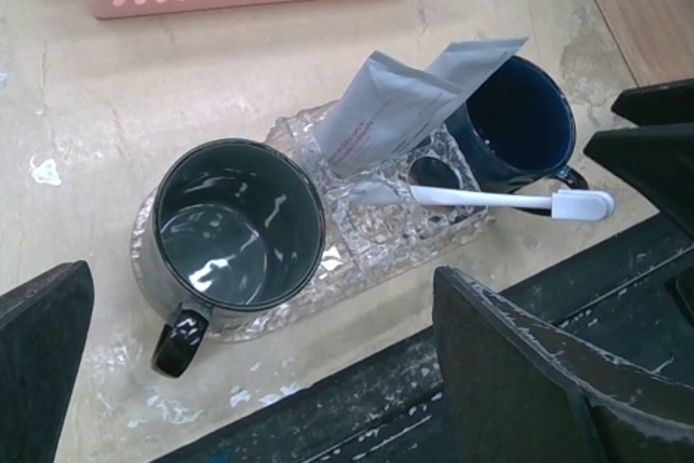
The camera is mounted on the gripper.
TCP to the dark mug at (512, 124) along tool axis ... 26cm
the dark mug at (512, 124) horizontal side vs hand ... right
